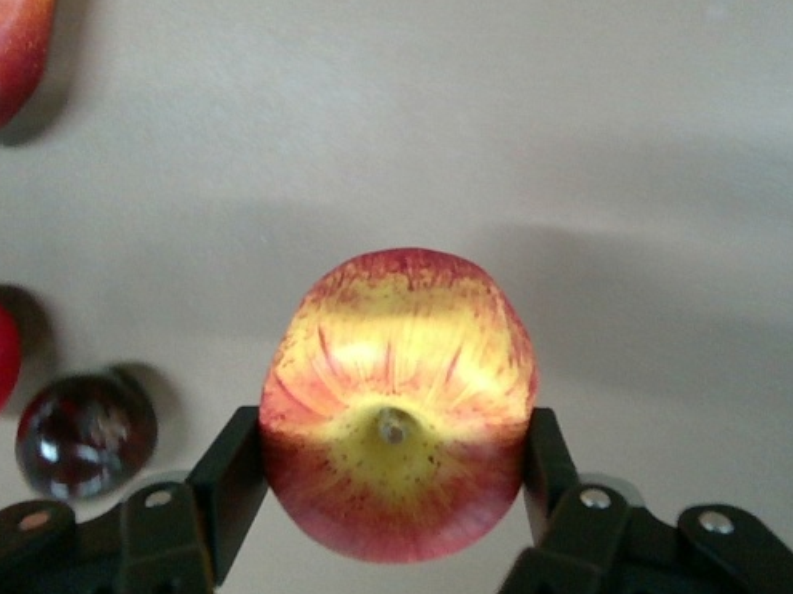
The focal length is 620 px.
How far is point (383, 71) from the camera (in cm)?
29.0
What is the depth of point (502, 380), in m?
0.13
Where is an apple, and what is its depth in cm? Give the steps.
Pixel: (398, 399)
Endpoints: (371, 561), (423, 248)
Apparent size = √((423 − 371)² + (561 − 248)²) = 317 px
Real size ≈ 7.3 cm
Distance from the camera = focal length × real size / apparent size = 620 × 7.3 / 317 = 14.3 cm
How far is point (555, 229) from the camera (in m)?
0.29
